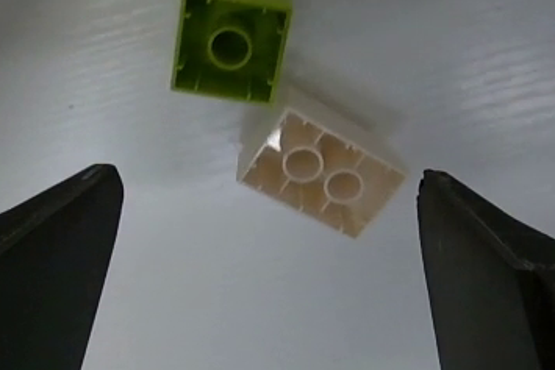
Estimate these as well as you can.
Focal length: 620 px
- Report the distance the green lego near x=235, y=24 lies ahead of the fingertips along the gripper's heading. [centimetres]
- 5.1 cm.
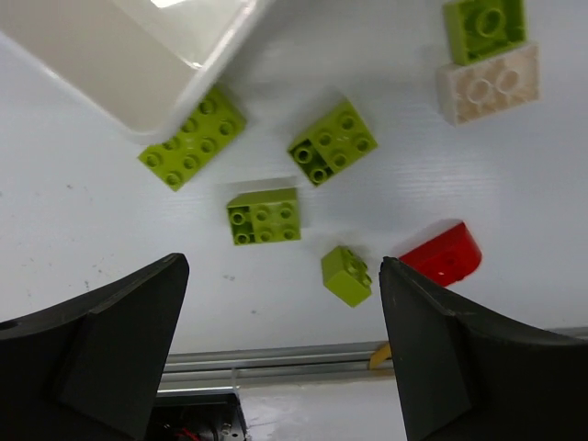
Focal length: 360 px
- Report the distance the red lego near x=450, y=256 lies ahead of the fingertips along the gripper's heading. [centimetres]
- 6.2 cm.
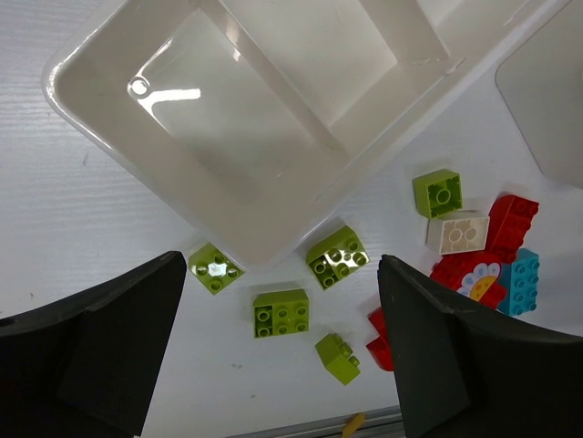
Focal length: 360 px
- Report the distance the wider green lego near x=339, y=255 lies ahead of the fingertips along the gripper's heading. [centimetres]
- 8.2 cm.
